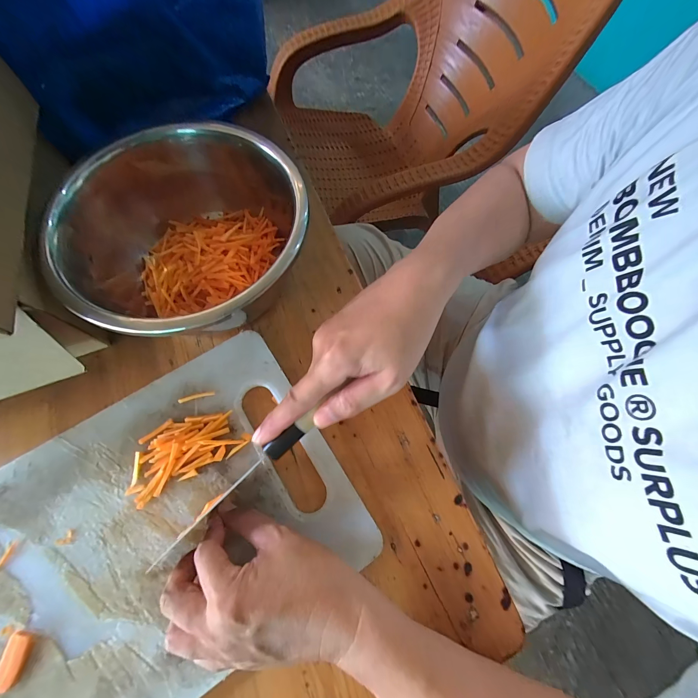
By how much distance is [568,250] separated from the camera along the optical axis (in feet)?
0.798

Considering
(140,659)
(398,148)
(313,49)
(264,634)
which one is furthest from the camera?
(398,148)

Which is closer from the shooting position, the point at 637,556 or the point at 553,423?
the point at 637,556

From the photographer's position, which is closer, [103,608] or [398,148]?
[103,608]

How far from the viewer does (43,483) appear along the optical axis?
0.281 metres

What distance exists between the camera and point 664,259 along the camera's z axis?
0.599ft

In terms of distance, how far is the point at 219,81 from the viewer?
16.77 inches

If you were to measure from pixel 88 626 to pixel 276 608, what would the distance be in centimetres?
18.0

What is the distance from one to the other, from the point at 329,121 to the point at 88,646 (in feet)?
3.798

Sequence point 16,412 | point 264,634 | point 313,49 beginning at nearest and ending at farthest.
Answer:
point 264,634
point 16,412
point 313,49

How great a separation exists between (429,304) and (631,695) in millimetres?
1130

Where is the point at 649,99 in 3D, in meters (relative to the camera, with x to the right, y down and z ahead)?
(0.202, -0.168, 0.206)

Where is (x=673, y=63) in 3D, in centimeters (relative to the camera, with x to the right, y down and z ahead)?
(20.8, -18.3, 19.7)

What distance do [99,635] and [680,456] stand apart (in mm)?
427

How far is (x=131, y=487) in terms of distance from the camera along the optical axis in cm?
27.9

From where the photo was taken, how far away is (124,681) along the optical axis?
9.21 inches

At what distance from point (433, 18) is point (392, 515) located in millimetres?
1059

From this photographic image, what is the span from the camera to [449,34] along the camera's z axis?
0.742 meters

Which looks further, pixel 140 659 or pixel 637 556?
pixel 140 659

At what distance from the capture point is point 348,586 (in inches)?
8.21

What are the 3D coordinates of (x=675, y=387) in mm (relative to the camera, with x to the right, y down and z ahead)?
(188, 22, 176)

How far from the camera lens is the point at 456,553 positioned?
0.274 metres

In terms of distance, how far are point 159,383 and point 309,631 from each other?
251 mm
